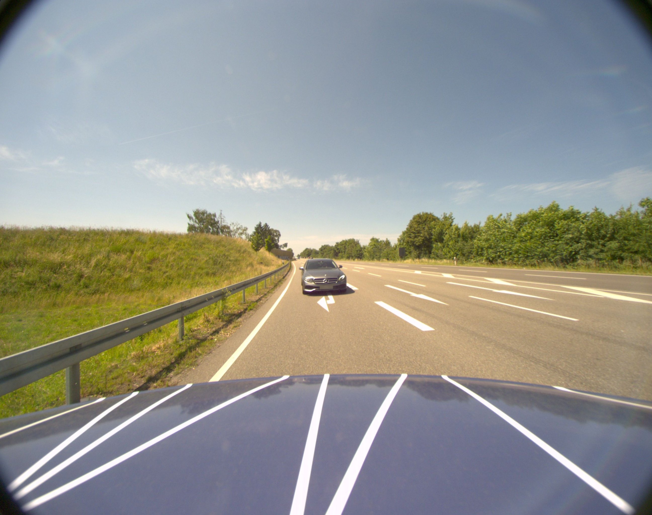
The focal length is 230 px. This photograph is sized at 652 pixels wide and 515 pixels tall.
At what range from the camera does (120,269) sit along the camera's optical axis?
72.1ft

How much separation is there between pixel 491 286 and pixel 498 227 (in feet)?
64.7

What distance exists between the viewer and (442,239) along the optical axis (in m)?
36.2

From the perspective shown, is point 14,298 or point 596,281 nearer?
point 596,281

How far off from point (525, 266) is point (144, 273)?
37165mm

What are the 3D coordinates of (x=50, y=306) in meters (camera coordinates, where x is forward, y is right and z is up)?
(16.93, -20.44, -3.43)

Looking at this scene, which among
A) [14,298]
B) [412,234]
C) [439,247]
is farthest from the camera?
[412,234]

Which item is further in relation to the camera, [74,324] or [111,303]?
[111,303]

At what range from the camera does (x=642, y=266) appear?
14351 mm

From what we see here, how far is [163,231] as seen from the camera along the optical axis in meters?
30.0

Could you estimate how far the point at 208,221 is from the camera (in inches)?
2862

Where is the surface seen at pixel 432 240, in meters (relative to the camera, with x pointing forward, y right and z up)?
(38.53, 17.70, 3.33)

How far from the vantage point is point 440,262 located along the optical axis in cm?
3313

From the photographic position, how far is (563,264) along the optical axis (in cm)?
1897

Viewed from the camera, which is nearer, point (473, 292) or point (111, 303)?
point (473, 292)

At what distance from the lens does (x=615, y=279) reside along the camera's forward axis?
1187 centimetres

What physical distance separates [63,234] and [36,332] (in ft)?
60.7

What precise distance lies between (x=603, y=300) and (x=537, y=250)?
16.6 metres

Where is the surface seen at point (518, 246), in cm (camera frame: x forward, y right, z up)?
(2231, 1861, 132)

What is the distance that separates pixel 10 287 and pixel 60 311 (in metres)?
5.16

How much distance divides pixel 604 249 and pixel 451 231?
60.3ft

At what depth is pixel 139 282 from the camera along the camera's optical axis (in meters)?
21.6

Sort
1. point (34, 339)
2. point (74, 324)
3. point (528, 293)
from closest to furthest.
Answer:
point (528, 293) → point (34, 339) → point (74, 324)
